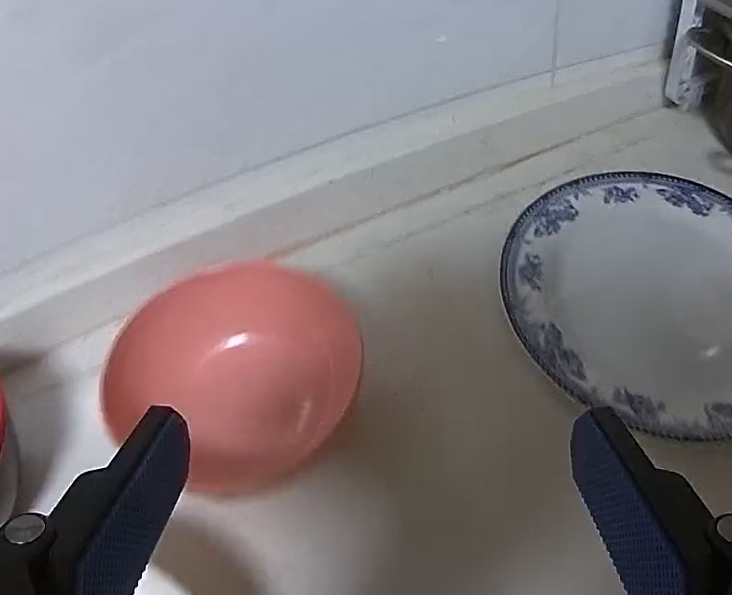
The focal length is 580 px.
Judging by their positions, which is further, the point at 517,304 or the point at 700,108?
the point at 700,108

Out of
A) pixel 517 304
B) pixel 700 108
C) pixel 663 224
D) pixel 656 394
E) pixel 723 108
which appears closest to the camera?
pixel 656 394

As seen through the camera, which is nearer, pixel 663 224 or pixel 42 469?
pixel 42 469

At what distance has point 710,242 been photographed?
1.139 ft

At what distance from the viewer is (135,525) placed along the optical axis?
0.084 m

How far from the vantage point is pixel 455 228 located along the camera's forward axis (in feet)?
1.264

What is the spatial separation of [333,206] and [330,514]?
0.199m

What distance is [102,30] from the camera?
245 millimetres

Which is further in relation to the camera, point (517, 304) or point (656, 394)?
point (517, 304)

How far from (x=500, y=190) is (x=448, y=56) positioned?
0.349 feet

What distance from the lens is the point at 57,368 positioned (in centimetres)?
33.3

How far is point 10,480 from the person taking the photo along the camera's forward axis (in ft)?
0.785

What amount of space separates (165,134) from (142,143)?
14 mm

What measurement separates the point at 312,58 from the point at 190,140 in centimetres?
8.5

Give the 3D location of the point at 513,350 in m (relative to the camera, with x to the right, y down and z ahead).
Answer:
(0.083, 0.030, 0.315)

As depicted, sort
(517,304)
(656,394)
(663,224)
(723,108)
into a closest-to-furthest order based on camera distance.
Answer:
1. (656,394)
2. (517,304)
3. (663,224)
4. (723,108)

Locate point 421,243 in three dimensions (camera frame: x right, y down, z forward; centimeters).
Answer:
(3.7, -3.6, 37.9)

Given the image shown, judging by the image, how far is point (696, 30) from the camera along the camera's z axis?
0.381 m

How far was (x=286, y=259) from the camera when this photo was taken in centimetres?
37.9

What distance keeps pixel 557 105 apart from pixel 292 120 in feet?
0.691

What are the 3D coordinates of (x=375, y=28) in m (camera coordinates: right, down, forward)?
(0.005, -0.160, 0.317)

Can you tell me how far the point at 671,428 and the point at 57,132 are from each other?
357 millimetres

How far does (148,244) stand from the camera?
33.5cm
